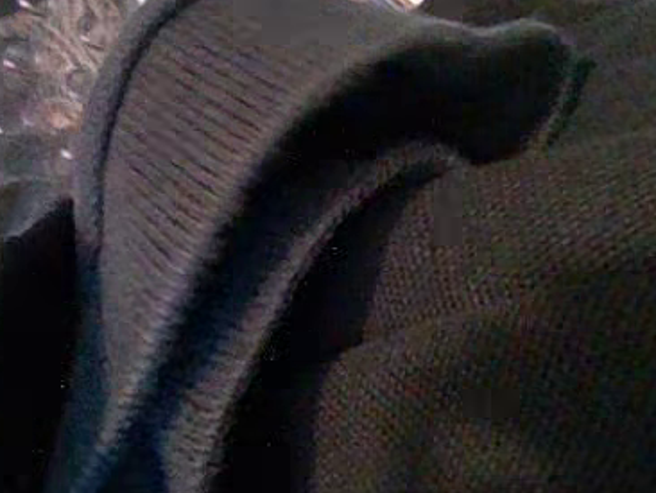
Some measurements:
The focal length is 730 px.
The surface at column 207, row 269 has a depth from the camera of 61mm.
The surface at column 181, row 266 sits 61mm from the camera.
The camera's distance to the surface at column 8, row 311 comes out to 63mm.
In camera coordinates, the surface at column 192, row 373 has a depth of 62mm.
